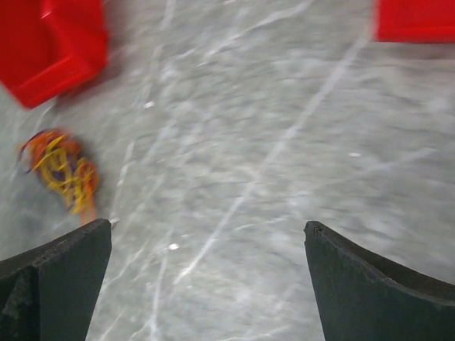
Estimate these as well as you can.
<question>is the red bin seen at <43, 36> more right than the gripper fingers
Write 1 for yes and 0 for no.</question>
<answer>0</answer>
